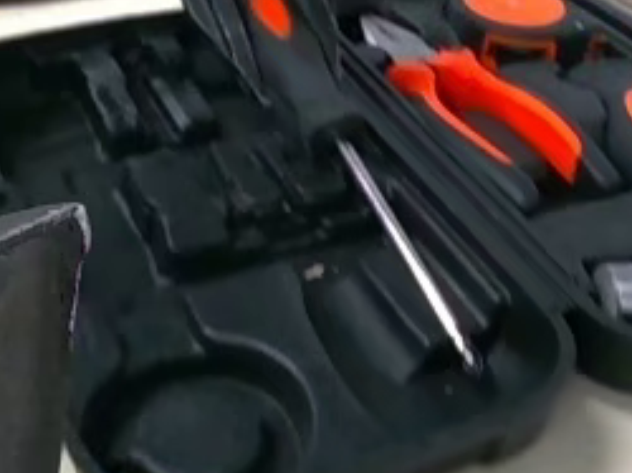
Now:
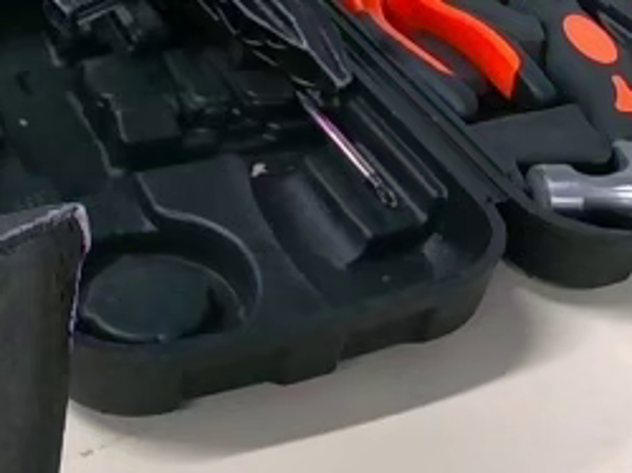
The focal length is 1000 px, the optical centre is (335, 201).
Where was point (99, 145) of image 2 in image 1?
[145, 248]
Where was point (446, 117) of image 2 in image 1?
[505, 211]
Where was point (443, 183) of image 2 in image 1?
[505, 286]
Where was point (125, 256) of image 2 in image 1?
[172, 383]
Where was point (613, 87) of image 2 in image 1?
out of view
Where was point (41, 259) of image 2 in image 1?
on the gripper
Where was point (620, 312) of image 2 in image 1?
out of view
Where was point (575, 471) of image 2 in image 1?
out of view
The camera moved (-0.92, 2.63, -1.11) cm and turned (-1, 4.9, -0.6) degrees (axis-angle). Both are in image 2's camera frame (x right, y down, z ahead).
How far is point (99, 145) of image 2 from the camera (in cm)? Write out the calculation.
Match in image 1: (145, 248)
Lens distortion: small
With the camera's turn undone = (145, 248) rotated by (1, -4.9, 0.6) degrees = (54, 229)
Disparity in y = 229 - 145 = 84 px
Pixels from centre = 229 - 201 = 28 px
Depth = (focal length · move down - pixels from centre · move ahead) / disparity = (1000 · 2.63 - 28 · (-1.11)) / 84 = (2630 - (-31.08)) / 84 = 2661.08 / 84 = 31.7 cm
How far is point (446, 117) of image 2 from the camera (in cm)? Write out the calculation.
Match in image 1: (505, 211)
Lens distortion: small
With the camera's turn undone = (505, 211) rotated by (1, -4.9, 0.6) degrees = (418, 195)
Disparity in y = 195 - 117 = 78 px
Pixels from centre = 195 - 201 = -6 px
Depth = (focal length · move down - pixels from centre · move ahead) / disparity = (1000 · 2.63 - (-6) · (-1.11)) / 78 = (2630 - 6.66) / 78 = 2623.34 / 78 = 33.6 cm
